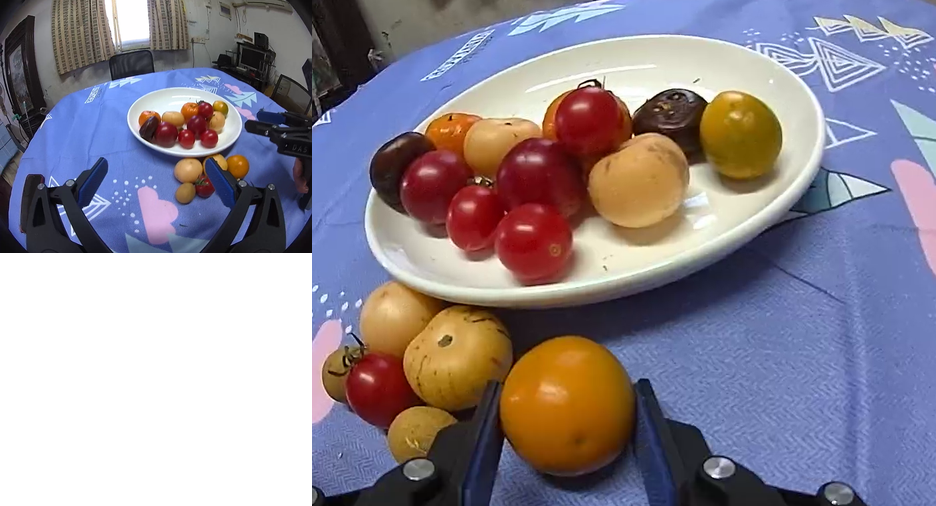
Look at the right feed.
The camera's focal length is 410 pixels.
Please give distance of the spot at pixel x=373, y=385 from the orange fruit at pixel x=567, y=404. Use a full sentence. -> In the real scene, the spot at pixel x=373, y=385 and the orange fruit at pixel x=567, y=404 are separated by 0.087 m, point to point.
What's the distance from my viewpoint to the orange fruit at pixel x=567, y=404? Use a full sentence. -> The camera's distance to the orange fruit at pixel x=567, y=404 comes out to 0.093 m.
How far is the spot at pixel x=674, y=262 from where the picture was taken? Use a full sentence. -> In this image, the depth of the spot at pixel x=674, y=262 is roughly 0.124 m.
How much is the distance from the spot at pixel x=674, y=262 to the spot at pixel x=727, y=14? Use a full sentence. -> The real-world distance between the spot at pixel x=674, y=262 and the spot at pixel x=727, y=14 is approximately 0.398 m.
